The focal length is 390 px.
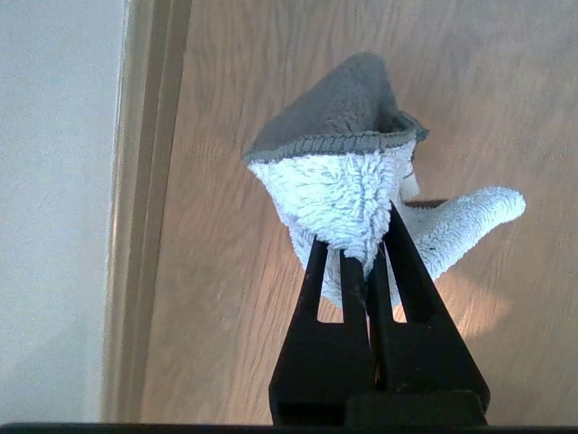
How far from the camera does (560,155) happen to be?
342mm

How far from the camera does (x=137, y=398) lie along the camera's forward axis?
59.4 centimetres

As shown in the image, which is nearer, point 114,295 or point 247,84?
point 247,84

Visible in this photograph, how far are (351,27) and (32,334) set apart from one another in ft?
1.293

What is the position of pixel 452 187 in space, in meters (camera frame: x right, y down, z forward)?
(0.163, -0.029, 0.381)

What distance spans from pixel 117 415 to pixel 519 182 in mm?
581

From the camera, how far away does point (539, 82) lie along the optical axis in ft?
1.068

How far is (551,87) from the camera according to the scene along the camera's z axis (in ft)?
1.064

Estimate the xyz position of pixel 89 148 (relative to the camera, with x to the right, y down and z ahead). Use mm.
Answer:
(-165, -56, 342)

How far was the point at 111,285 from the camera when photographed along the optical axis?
1.444 ft

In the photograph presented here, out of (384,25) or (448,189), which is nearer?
(384,25)

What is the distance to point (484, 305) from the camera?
0.417 m

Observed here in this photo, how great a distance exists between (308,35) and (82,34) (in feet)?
0.598

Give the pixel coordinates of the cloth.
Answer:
(342, 187)

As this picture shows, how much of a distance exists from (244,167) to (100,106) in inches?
5.73

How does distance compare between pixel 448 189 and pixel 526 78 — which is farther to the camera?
pixel 448 189

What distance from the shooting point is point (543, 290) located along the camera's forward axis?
392 millimetres

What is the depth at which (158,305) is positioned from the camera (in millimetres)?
531
